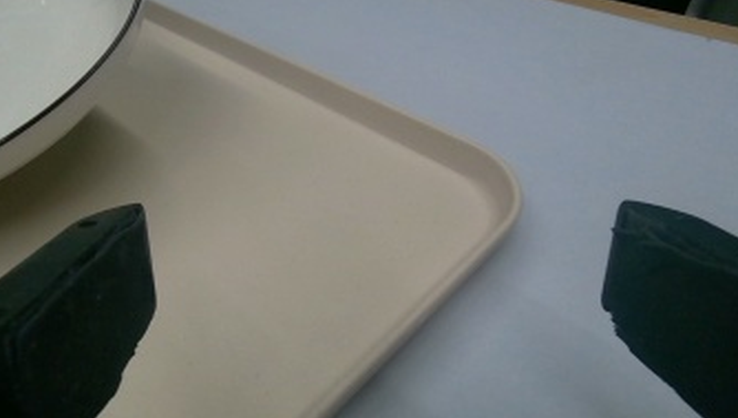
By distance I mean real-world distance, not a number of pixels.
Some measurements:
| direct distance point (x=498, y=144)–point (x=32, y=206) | 7.8 inches |
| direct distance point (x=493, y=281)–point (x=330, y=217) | 2.4 inches |
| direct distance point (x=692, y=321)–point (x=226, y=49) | 10.3 inches |
